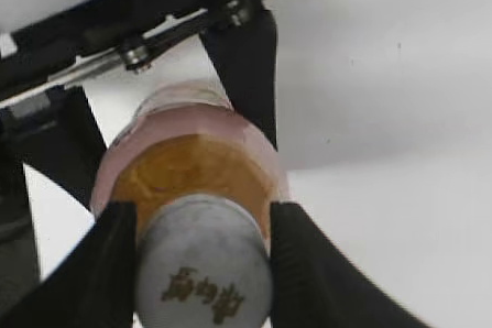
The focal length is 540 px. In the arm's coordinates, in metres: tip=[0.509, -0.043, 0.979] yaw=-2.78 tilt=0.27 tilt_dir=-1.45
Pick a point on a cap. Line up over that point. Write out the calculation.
Cap: at (203, 273)
Spot straight below the gripper: (205, 245)
Error right in the picture ≈ -0.002 m
Error up in the picture ≈ 0.002 m
Picture right, in the arm's axes = (cos(yaw), sin(yaw)) = (cos(-2.78), sin(-2.78)) = (-0.935, -0.354)
Picture up, in the arm's axes = (-sin(yaw), cos(yaw)) = (0.354, -0.935)
Move = error right * picture right + error up * picture up = -0.002 * (-0.935, -0.354) + 0.002 * (0.354, -0.935) = (0.003, -0.001) m
Goal = tip + move = (0.509, -0.043) + (0.003, -0.001) = (0.512, -0.044) m
Distance to move = sqrt(0.003^2 + (-0.001)^2) = 0.003 m
Lined up already (within 0.02 m)? 0.003 < 0.02, so yes
